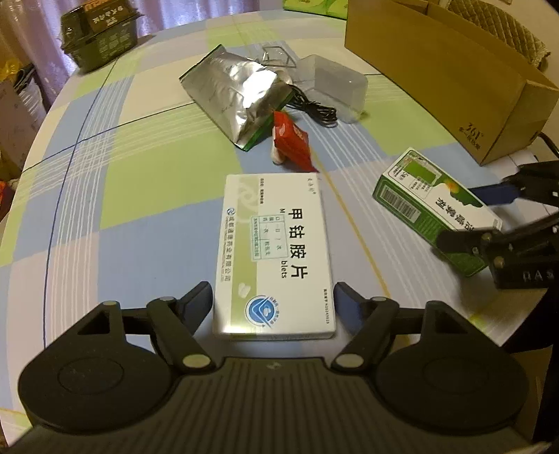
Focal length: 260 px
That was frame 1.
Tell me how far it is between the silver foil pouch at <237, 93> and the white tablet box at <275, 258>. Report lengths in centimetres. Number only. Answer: 18.0
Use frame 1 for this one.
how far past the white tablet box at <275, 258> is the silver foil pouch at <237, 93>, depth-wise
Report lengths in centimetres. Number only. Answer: 8.5
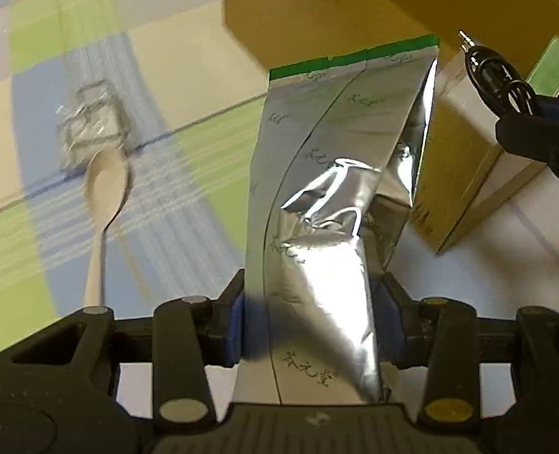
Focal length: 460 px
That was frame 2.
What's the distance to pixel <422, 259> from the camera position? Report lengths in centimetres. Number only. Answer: 34.0
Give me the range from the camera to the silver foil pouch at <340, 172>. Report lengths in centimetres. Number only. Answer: 13.3
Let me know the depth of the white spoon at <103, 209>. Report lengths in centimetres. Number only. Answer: 35.6
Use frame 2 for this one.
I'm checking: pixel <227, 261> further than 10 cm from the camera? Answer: Yes.
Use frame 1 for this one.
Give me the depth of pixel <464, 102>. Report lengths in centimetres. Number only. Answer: 22.9
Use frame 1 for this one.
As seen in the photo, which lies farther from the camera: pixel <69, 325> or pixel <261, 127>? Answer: pixel <261, 127>
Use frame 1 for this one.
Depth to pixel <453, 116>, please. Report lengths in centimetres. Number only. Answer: 25.6
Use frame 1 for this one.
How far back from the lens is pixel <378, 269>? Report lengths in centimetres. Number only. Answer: 18.7
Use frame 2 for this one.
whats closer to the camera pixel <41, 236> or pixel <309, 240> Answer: pixel <309, 240>
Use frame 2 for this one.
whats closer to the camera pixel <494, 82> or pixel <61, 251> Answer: pixel <494, 82>
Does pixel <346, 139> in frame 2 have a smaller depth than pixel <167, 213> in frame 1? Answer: Yes.
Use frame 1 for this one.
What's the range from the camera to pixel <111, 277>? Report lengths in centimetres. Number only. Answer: 18.1
